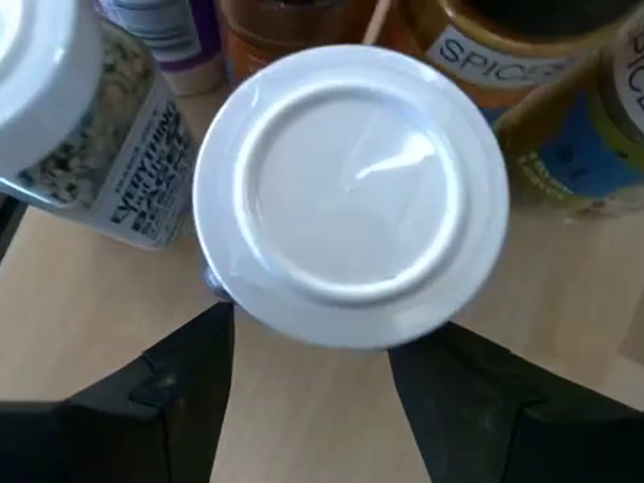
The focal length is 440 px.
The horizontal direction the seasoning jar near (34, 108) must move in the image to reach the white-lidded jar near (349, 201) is right.
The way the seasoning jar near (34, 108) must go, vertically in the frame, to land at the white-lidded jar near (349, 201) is down.
